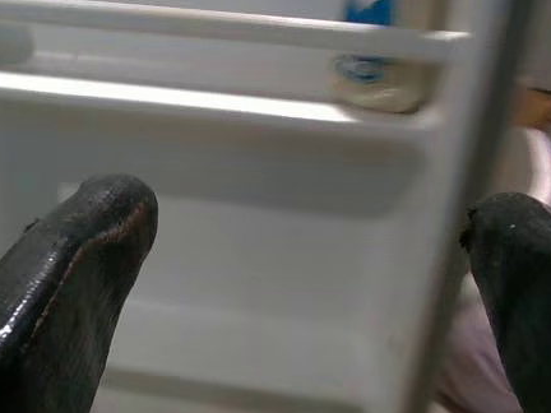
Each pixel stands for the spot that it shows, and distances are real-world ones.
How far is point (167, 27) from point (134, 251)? 172 millimeters
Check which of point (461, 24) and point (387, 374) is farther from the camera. point (387, 374)
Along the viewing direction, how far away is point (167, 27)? 234 millimeters
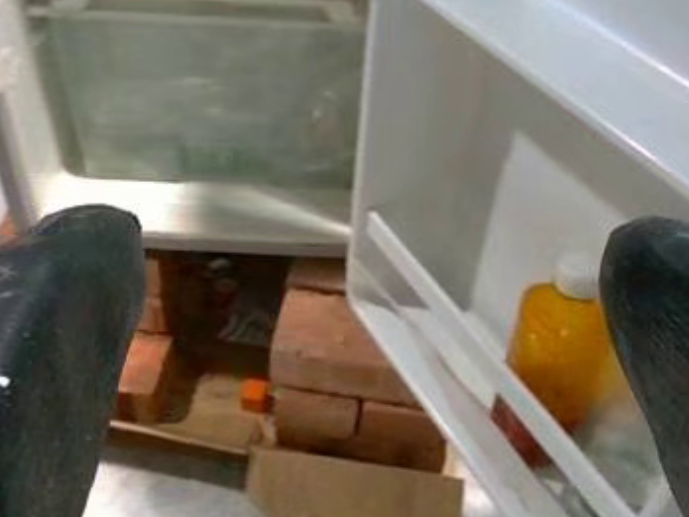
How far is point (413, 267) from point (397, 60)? 158 millimeters
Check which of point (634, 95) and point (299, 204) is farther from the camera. point (299, 204)
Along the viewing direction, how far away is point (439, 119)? 557 millimeters
